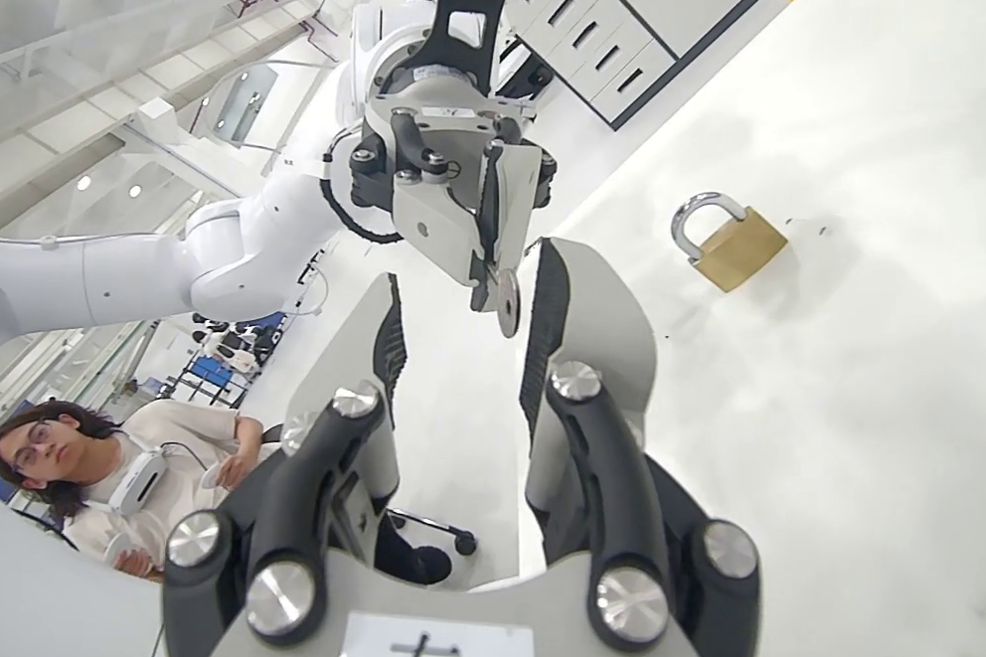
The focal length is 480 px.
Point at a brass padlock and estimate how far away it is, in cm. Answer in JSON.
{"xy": [732, 250], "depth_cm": 27.1}
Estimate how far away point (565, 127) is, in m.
2.757
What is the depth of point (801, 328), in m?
0.233
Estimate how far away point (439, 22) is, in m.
0.238
